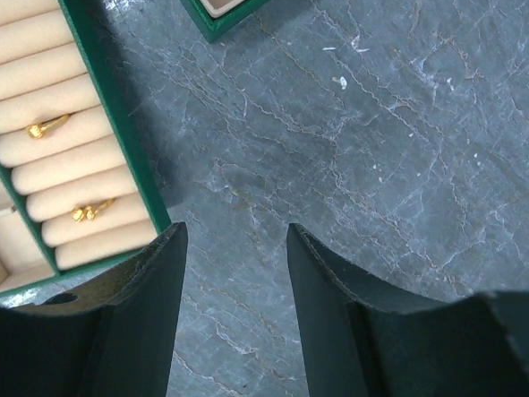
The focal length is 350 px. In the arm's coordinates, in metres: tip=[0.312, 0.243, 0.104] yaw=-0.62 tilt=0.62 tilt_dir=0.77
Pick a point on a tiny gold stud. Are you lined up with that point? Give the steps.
Tiny gold stud: pixel (37, 132)
Going straight down, the gripper lands at: (221, 179)
Gap right in the image ≈ -0.092 m
Gap up in the image ≈ 0.040 m
Image right, in the arm's axes = (cos(yaw), sin(yaw)) = (cos(-0.62), sin(-0.62)) = (0.814, -0.581)
Image up, in the arm's axes = (-sin(yaw), cos(yaw)) = (0.581, 0.814)
Move = gap right × image right + gap up × image up = -0.092 × (0.814, -0.581) + 0.040 × (0.581, 0.814) = (-0.052, 0.086) m
New position = tip + move = (0.312, 0.243) + (-0.052, 0.086) = (0.260, 0.329) m
Length of the move = √((-0.052)² + 0.086²) = 0.100 m
Lined up (within 0.02 m)? 0.100 ≥ 0.02, so no
